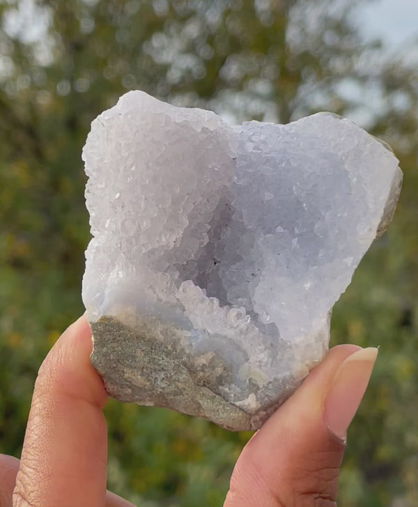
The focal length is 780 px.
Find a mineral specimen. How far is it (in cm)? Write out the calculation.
Position in the image: (222, 250)
Opposite edges: (130, 400), (320, 113)
Size in pixels = sqrt((320 - 130)^2 + (400 - 113)^2) = 344 px
Actual size: about 6.7 cm
Distance = focal length * actual size / size in pixels = 780 * 6.7 / 344 = 15.2 cm
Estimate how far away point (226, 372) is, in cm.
14.9
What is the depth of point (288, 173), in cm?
15.7
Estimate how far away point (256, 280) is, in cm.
15.4
